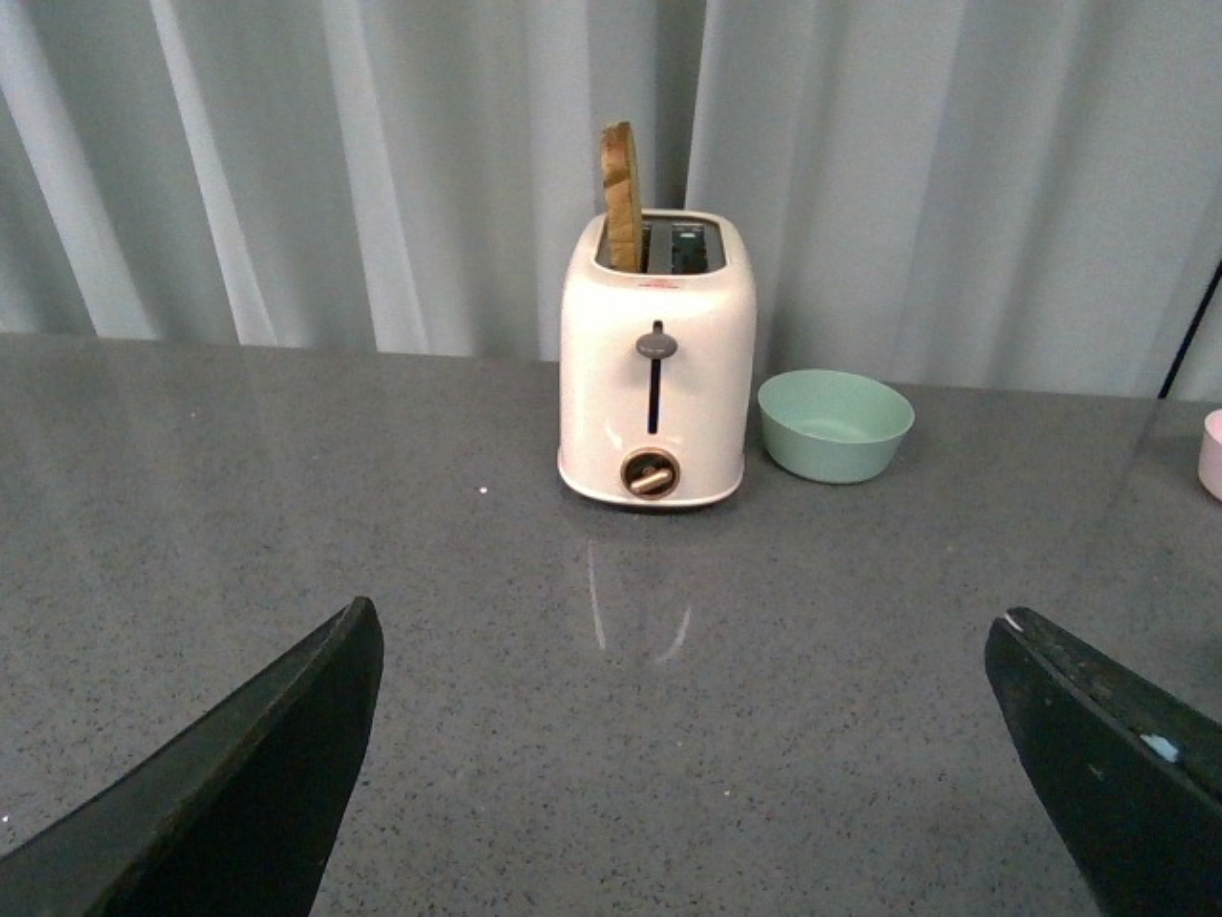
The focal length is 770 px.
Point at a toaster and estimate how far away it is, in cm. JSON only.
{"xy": [659, 339], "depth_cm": 44.9}
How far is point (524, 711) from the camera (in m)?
0.395
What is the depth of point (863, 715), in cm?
39.4
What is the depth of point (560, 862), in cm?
32.5
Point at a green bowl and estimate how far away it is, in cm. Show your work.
Pixel: (846, 409)
Opposite edges: (762, 426), (911, 426)
Size in the image = 911 - 762 = 149 px
Actual size ~ 11.4 cm
Depth = focal length * actual size / size in the image = 770 * 11.4 / 149 = 58.9 cm
